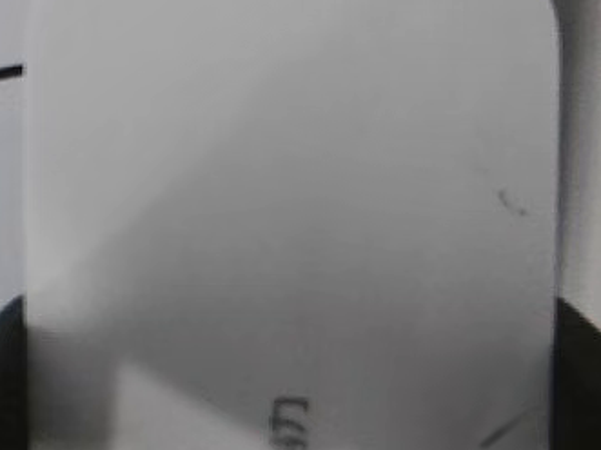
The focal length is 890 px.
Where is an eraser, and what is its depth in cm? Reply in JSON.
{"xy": [289, 218], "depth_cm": 10.1}
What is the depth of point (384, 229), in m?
0.100
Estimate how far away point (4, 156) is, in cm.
17.5
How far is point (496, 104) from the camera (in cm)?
9.9
